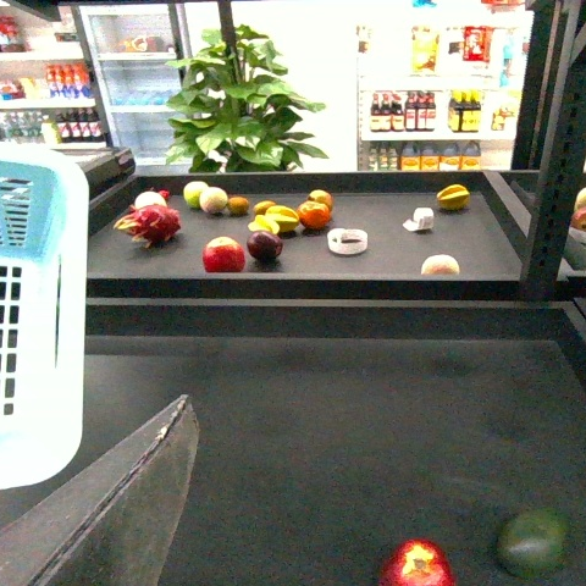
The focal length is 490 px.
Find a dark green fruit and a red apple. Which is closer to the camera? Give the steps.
Dark green fruit: pixel (530, 546), depth: about 49.0 cm
Red apple: pixel (224, 253), depth: about 108.4 cm
Compare the depths: 49.0 < 108.4
Answer: dark green fruit
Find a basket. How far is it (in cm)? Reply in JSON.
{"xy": [20, 195], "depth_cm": 41.8}
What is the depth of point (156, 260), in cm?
118.2
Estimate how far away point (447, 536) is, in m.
0.552
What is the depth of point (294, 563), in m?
0.531
